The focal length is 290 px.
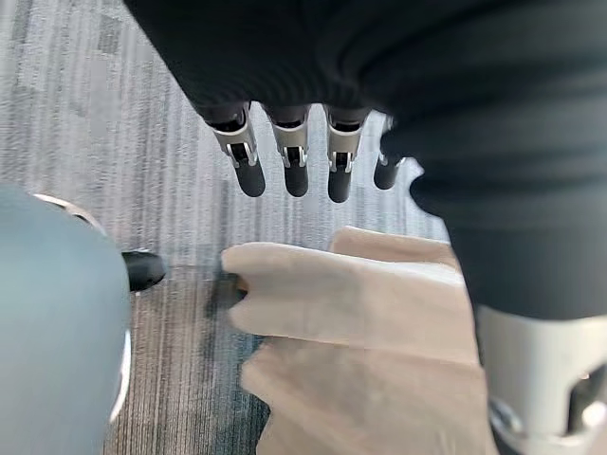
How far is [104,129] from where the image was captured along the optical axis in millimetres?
502

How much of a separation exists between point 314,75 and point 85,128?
0.588 m

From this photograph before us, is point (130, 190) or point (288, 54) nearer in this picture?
point (288, 54)

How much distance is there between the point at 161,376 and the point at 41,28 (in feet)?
2.067

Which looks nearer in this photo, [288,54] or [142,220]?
[288,54]

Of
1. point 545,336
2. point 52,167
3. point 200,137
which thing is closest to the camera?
point 545,336

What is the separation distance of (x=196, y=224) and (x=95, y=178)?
0.584 feet

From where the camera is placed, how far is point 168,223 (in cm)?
53.9

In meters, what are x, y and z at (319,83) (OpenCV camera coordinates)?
(0.002, -0.040, 0.075)

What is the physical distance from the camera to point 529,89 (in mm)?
43

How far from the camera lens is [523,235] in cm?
5.2

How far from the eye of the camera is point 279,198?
64.7 centimetres

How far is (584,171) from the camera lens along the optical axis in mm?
46

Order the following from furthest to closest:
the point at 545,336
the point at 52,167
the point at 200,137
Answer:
the point at 200,137
the point at 52,167
the point at 545,336

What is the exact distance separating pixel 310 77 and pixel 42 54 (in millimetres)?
652

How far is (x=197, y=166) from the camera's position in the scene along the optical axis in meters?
0.569

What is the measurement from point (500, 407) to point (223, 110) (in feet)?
0.376

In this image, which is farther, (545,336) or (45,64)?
(45,64)

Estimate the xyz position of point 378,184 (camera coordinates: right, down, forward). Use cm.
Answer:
(4.4, -3.4, 18.7)

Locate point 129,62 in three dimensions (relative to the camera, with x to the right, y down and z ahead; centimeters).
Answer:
(-33.4, -31.9, 52.5)

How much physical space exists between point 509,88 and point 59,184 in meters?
0.618

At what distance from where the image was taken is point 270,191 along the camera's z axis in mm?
639

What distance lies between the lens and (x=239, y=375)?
57.6 cm
